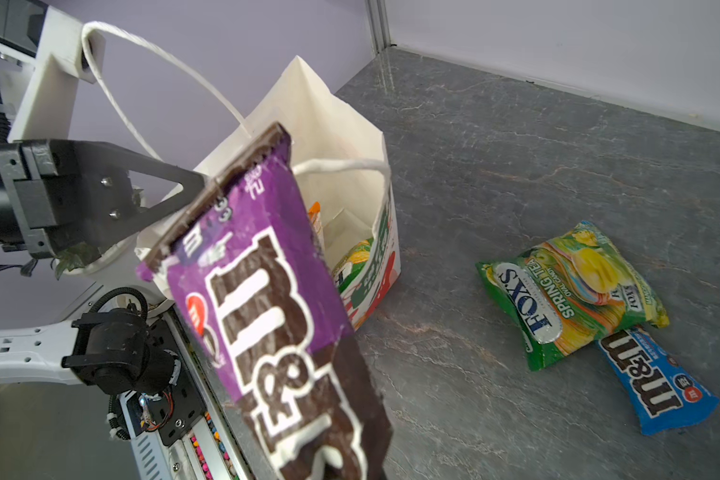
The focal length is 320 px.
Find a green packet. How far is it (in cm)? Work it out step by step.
Position in the image: (569, 289)
Endpoints: (551, 239), (592, 341)
Size in the image = √((592 - 551)² + (341 - 239)²) = 110 px
True size ≈ 11.4 cm
Distance from the camera = focal length · true size / size in the image = 320 · 11.4 / 110 = 33.2 cm
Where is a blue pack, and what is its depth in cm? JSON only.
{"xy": [673, 402], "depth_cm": 28.5}
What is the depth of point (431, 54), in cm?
68.0
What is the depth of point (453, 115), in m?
0.573
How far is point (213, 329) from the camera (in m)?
0.074
